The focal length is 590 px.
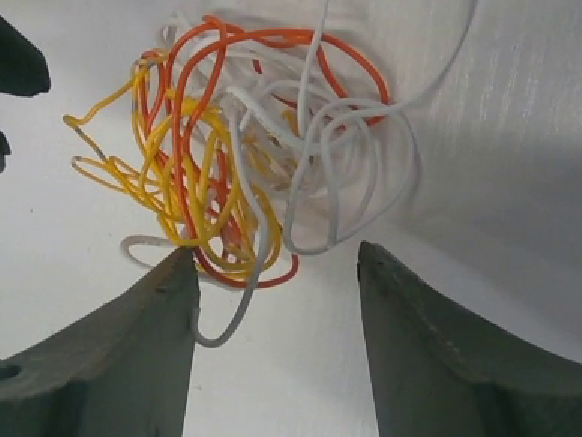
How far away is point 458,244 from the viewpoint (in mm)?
151

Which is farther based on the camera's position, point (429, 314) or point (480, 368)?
point (429, 314)

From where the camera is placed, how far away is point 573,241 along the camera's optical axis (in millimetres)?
133

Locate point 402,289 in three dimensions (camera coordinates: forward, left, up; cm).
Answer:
(11.1, -2.1, -1.3)

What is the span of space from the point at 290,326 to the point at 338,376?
2.2cm

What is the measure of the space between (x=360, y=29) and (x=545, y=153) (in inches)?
2.34

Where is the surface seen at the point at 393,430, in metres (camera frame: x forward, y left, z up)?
(0.109, -0.019, -0.038)

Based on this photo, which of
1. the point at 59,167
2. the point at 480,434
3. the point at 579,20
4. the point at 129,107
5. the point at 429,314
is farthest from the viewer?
the point at 59,167

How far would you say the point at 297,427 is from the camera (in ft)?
0.652

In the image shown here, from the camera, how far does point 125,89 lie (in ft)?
0.751

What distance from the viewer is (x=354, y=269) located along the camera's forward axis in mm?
173

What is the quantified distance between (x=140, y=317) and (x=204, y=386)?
0.140 meters

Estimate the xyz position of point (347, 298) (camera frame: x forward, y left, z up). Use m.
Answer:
(0.177, -0.017, -0.024)

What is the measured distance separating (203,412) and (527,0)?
0.183m

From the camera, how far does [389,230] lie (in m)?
0.164

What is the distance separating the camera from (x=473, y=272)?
0.150 m

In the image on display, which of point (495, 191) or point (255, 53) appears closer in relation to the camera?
point (495, 191)

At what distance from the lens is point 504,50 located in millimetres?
135

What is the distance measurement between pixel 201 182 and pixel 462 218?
0.067 metres

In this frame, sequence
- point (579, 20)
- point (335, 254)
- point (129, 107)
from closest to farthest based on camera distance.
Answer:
1. point (579, 20)
2. point (335, 254)
3. point (129, 107)

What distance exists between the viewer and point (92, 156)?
0.834ft

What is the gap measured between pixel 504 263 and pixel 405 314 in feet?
0.187

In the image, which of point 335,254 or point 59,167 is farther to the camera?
point 59,167
